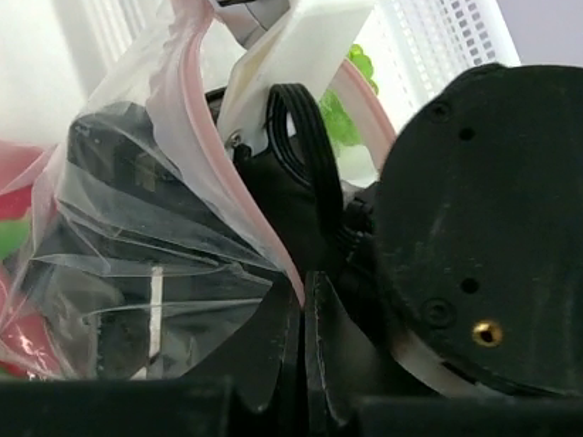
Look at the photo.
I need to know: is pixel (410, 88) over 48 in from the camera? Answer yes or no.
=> no
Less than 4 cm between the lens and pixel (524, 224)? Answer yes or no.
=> no
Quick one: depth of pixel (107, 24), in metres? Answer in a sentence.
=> The distance from the camera to pixel (107, 24) is 0.401 m.
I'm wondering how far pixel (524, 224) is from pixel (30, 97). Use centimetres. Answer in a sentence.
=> A string stretched from pixel (30, 97) to pixel (524, 224) would measure 34.7 cm.
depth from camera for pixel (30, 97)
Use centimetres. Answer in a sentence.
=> Looking through the camera, pixel (30, 97) is about 35.5 cm away.
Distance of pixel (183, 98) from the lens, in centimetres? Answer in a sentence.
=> Pixel (183, 98) has a depth from the camera of 15.1 cm.
